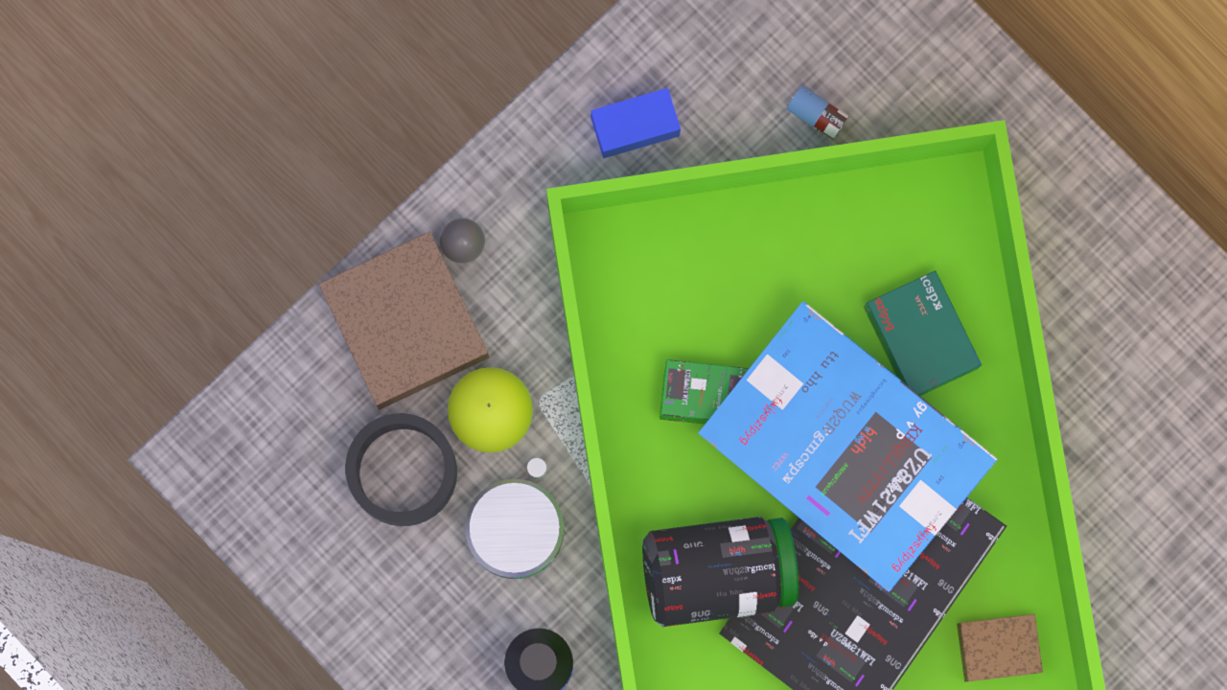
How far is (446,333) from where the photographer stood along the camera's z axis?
2.438 meters

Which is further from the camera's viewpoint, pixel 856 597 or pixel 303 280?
pixel 303 280

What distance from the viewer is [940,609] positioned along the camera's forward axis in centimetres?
236.4

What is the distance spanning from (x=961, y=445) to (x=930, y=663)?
0.689 feet

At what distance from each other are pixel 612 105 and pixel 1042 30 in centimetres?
48.8

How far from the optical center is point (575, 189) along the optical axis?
2419mm

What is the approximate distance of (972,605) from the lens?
96.38 inches

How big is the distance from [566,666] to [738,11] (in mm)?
610

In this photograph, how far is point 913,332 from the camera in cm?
244.8

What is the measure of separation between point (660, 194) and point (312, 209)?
2.757 feet

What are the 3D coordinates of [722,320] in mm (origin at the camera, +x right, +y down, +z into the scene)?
(96, -21, 2478)

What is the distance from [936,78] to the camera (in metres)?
2.513

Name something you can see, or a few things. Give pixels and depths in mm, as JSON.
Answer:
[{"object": "jar", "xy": [720, 570], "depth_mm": 2333}, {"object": "cap", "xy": [537, 469], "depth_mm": 2430}]

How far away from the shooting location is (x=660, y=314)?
8.132 ft

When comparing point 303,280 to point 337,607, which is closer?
point 337,607

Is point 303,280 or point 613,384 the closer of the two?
point 613,384

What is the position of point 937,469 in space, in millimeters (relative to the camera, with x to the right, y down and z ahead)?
(271, 104, 2363)

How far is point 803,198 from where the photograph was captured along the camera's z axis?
249.4cm
